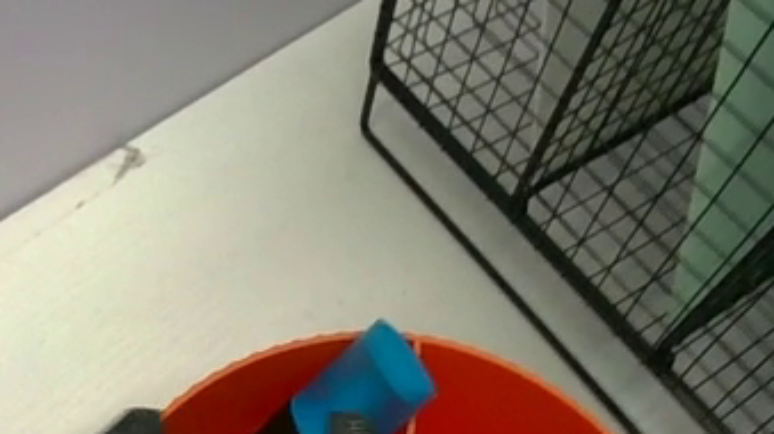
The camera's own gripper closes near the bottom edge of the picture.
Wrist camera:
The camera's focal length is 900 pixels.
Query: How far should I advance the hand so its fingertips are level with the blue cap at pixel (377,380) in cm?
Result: 3.9
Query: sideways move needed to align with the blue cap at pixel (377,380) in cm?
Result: right 2.9
